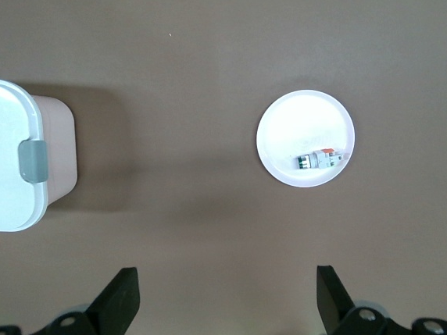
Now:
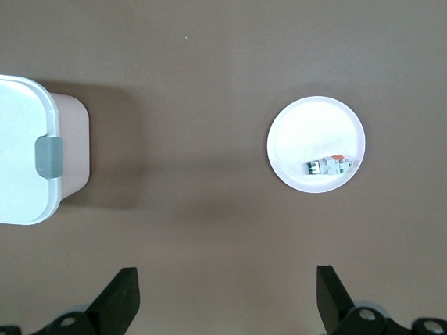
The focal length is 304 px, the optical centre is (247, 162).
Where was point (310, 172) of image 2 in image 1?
[301, 167]
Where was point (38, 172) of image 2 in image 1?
[23, 177]
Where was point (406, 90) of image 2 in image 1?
[393, 81]
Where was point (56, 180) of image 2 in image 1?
[42, 185]
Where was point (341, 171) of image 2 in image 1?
[332, 164]
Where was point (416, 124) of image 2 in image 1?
[405, 115]
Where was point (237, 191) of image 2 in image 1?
[228, 189]
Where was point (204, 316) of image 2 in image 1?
[200, 315]
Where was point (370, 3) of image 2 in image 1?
out of view
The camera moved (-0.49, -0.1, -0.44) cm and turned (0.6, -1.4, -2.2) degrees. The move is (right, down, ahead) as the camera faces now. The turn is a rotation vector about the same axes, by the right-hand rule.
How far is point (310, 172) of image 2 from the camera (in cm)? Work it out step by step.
In image 1: (301, 167)
Lens distortion: small
Corrected for the turn = (301, 167) rotated by (-0.6, 1.4, 2.2) degrees = (308, 172)
Shift in x = 308 - 310 = -2 px, too small to triangulate
Estimated depth ≈ 57.6 cm
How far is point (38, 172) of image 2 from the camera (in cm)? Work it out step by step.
In image 1: (23, 177)
Lens distortion: small
Corrected for the turn = (23, 177) rotated by (-0.6, 1.4, 2.2) degrees = (34, 172)
Shift in x = 34 - 38 = -4 px, too small to triangulate
Estimated depth ≈ 46.3 cm
